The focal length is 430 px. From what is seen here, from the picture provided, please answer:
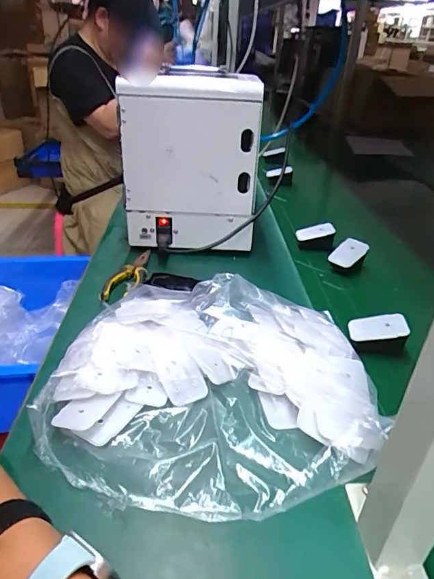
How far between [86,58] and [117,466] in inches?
50.77

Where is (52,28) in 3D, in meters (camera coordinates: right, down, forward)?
(-0.540, -0.853, 1.401)

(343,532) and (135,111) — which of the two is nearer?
(343,532)

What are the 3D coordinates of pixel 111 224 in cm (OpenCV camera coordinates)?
(-20.3, -12.6, 82.4)

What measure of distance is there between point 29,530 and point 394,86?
2.114m

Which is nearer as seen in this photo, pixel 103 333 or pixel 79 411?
pixel 79 411

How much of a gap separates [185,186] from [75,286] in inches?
12.78

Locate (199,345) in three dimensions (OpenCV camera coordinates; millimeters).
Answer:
(-19, 62, 476)

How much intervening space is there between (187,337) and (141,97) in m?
0.361

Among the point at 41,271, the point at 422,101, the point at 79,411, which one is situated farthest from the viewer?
the point at 422,101

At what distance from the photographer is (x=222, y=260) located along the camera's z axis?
2.389 ft

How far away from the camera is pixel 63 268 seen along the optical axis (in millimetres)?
954

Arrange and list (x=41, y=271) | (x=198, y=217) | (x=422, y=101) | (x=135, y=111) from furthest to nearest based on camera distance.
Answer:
(x=422, y=101), (x=41, y=271), (x=198, y=217), (x=135, y=111)

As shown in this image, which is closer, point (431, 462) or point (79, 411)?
point (431, 462)

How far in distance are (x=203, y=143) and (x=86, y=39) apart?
98.9cm

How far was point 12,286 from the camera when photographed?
37.75 inches

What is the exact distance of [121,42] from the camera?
137.0 centimetres

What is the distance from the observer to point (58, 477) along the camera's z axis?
36.4 centimetres

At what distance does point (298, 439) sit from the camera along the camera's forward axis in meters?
0.406

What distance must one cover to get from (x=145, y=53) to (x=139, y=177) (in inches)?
35.63

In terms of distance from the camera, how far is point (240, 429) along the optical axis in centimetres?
41.4

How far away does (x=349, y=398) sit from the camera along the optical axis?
1.403ft

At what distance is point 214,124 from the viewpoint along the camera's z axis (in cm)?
62.4
